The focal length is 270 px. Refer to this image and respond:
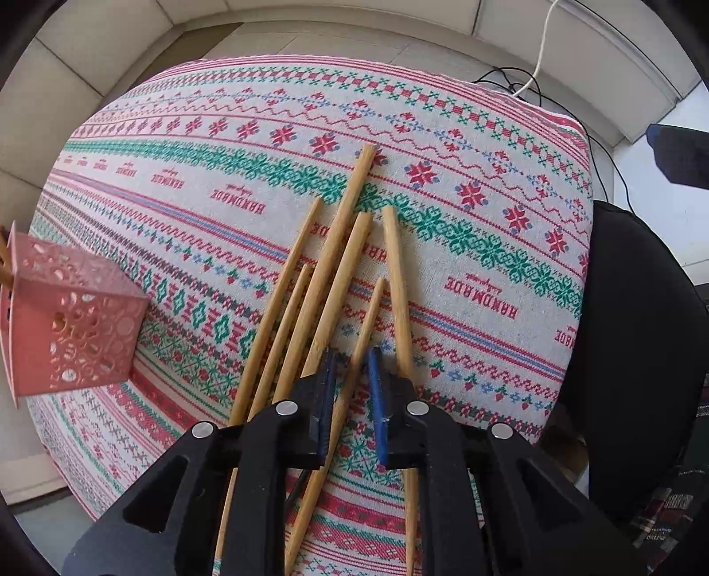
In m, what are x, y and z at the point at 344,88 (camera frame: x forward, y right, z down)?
(0.144, -0.007, -0.133)

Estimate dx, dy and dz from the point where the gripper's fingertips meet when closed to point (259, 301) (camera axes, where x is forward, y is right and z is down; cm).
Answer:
(0.4, -4.8, -2.9)

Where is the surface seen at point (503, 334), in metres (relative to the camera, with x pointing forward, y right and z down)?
(0.121, 0.074, 0.022)

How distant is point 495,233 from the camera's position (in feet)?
0.42

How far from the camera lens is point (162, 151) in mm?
157

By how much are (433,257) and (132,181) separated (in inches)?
9.34

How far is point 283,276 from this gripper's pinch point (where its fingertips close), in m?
0.05

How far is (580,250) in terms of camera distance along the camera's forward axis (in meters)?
0.12

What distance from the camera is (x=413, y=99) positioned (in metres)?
0.14

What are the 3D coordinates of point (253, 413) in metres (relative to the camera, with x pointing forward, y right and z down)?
(0.125, -0.052, 0.064)

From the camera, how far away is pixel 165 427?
13.3cm

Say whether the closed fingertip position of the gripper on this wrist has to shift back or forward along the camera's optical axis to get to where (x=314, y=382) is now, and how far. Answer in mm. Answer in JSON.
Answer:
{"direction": "back", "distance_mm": 35}

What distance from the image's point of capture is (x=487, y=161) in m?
0.13

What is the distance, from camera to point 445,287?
0.13 m

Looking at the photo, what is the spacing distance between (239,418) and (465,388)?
0.386 ft

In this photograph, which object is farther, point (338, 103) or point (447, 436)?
point (338, 103)

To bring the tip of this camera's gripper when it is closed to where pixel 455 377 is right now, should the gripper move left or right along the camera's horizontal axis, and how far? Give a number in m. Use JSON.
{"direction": "right", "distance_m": 0.049}

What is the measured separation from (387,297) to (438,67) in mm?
612

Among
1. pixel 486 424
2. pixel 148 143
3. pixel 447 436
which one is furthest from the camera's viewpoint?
pixel 148 143

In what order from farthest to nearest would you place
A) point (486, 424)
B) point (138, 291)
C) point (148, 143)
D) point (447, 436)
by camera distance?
point (148, 143) → point (138, 291) → point (486, 424) → point (447, 436)

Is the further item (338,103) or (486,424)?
(338,103)

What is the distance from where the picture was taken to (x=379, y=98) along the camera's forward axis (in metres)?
0.14

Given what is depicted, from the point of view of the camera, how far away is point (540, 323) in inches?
4.72

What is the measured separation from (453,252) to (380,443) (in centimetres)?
9.4

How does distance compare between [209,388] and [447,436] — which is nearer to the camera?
[447,436]

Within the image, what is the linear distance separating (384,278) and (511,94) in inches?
23.76

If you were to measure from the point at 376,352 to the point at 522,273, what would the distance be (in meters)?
0.09
